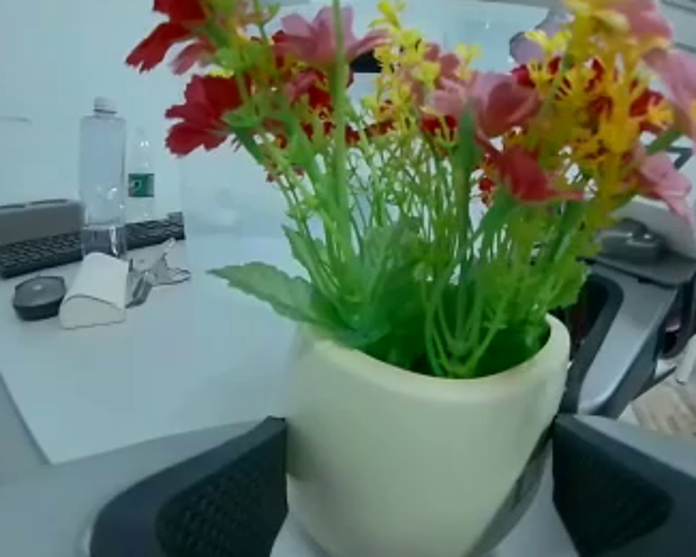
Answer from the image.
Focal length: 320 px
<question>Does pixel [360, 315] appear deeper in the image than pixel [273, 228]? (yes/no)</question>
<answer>no</answer>
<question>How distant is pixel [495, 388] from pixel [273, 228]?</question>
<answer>around 30.5 centimeters</answer>
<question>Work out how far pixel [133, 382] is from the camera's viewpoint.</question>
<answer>around 22.1 centimeters</answer>
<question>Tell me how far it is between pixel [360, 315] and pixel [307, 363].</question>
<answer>around 1.8 centimeters</answer>
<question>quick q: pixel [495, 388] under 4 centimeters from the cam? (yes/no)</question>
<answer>no</answer>
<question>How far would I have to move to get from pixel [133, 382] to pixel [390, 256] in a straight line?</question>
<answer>around 23.4 centimeters</answer>
